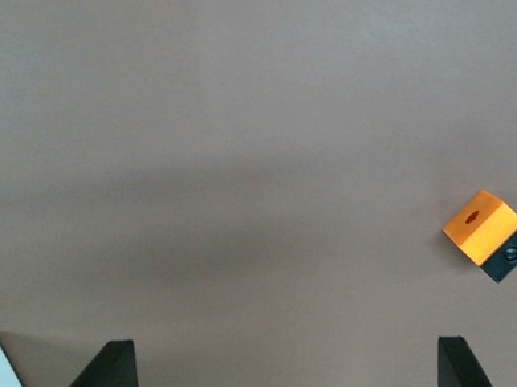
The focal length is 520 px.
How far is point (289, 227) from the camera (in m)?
0.64
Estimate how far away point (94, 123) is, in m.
0.61
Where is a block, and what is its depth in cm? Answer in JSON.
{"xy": [487, 229], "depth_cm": 56.5}
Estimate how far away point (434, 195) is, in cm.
63.5
